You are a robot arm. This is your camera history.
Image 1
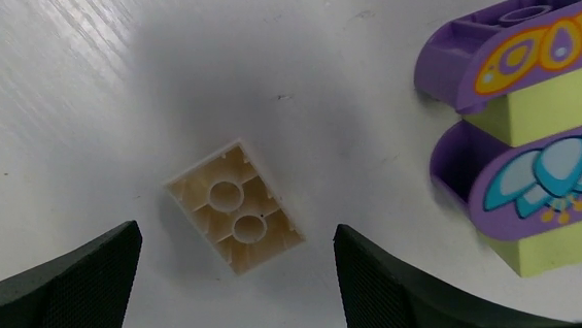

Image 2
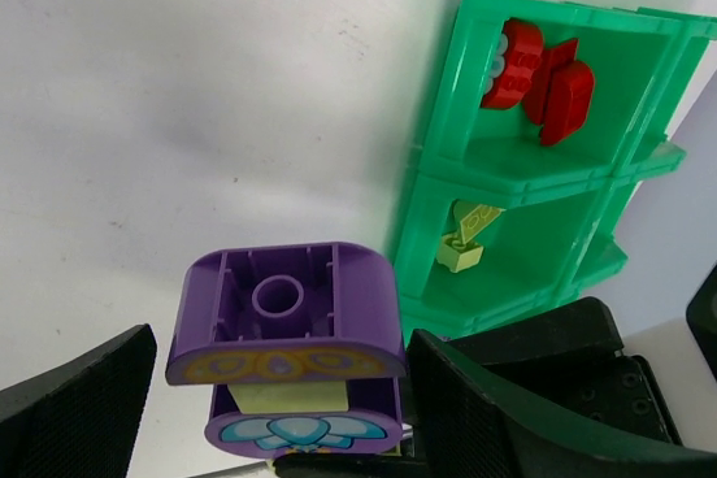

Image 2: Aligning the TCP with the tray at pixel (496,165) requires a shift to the right.
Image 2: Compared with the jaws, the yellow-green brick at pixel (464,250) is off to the right.
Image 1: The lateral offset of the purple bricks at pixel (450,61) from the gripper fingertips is 6.7 centimetres right.
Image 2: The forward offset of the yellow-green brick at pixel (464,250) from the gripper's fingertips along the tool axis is 22.4 centimetres.
